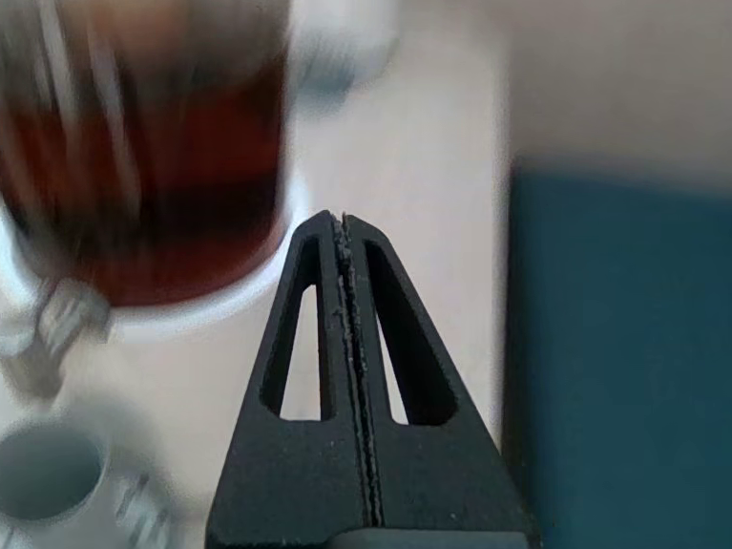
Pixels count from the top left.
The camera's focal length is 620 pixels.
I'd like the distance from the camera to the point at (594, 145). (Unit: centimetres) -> 135.2 centimetres
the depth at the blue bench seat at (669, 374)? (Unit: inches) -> 39.1 inches
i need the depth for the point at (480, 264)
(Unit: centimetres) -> 71.8 centimetres
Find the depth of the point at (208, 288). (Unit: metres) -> 0.344 metres
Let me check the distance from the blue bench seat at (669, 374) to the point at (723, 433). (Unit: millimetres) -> 105 millimetres
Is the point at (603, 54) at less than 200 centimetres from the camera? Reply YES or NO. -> YES
